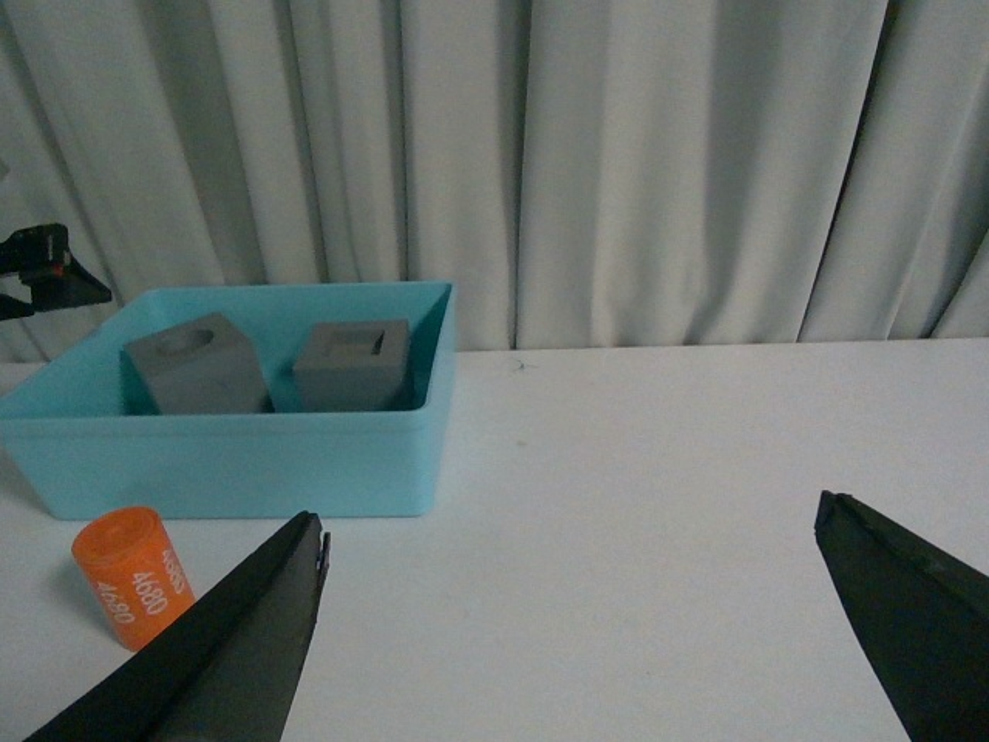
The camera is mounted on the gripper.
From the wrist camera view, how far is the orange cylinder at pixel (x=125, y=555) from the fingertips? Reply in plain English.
The Euclidean distance from the gripper fingertips to the orange cylinder at pixel (x=125, y=555) is 33.0 centimeters.

